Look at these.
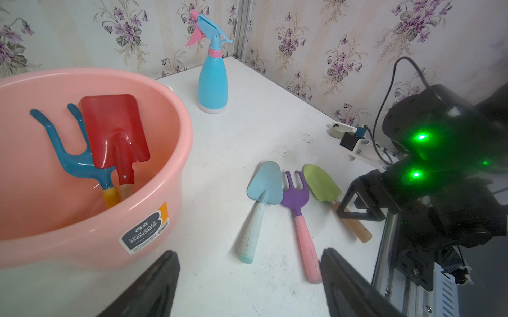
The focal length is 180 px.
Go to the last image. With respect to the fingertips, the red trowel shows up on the left side of the frame.
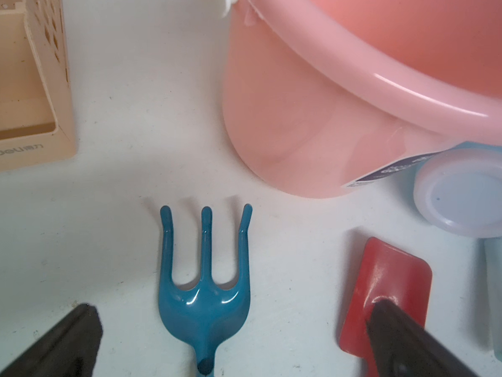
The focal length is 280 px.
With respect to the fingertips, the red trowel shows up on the right side of the frame.
